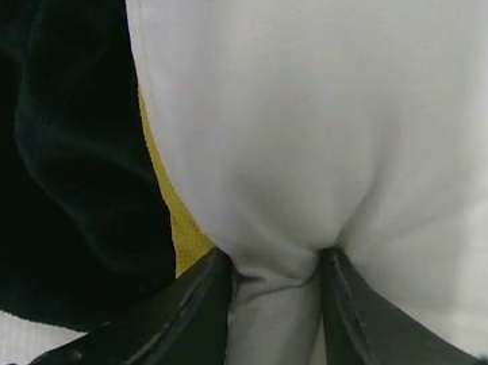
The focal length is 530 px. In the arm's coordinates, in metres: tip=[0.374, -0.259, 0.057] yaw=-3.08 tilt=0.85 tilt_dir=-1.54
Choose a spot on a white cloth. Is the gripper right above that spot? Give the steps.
White cloth: at (456, 76)
Where the gripper would land: (280, 259)
Error right in the image ≈ 0.049 m
Error up in the image ≈ 0.052 m
Image right, in the arm's axes = (cos(yaw), sin(yaw)) = (cos(-3.08), sin(-3.08)) = (-0.998, -0.062)
Image up, in the arm's axes = (-sin(yaw), cos(yaw)) = (0.062, -0.998)
Move = error right × image right + error up × image up = 0.049 × (-0.998, -0.062) + 0.052 × (0.062, -0.998) = (-0.046, -0.055) m
New position = tip + move = (0.374, -0.259) + (-0.046, -0.055) = (0.328, -0.314) m
Distance to move = √((-0.046)² + (-0.055)²) = 0.072 m
Lined up (within 0.02 m)? 0.072 ≥ 0.02, so no
